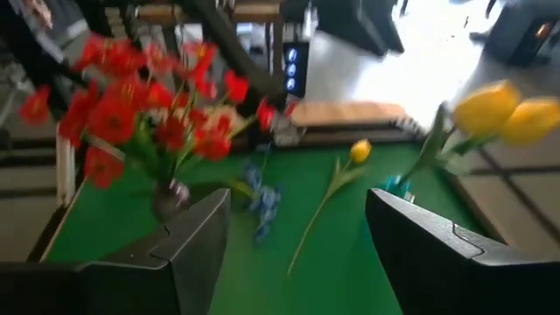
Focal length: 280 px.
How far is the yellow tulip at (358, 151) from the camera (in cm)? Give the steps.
Real span ≈ 5.0 cm
Endpoints: (352, 159), (368, 142)
Span in the image = √((368 − 352)² + (159 − 142)²) = 23 px
Distance from the camera = focal length × real span / span in the image = 280 × 5.0 / 23 = 60.9 cm
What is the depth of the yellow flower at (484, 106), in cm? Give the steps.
Real span ≈ 3.4 cm
Endpoints: (471, 93), (503, 124)
Span in the image = √((503 − 471)² + (124 − 93)²) = 45 px
Distance from the camera = focal length × real span / span in the image = 280 × 3.4 / 45 = 21.2 cm
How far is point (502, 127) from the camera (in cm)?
21.5
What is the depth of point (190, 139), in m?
0.292
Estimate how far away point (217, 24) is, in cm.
52.2
